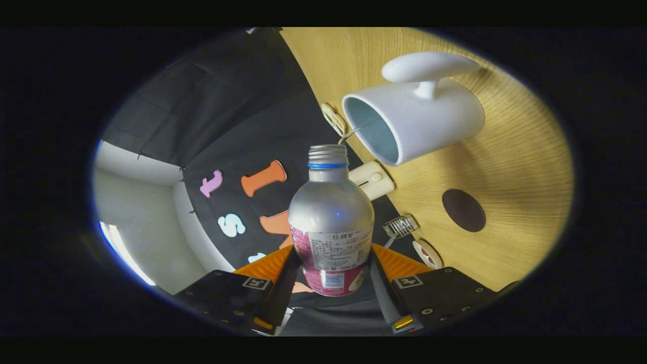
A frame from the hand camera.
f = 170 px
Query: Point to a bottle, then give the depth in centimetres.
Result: <331, 222>, 9.3 cm
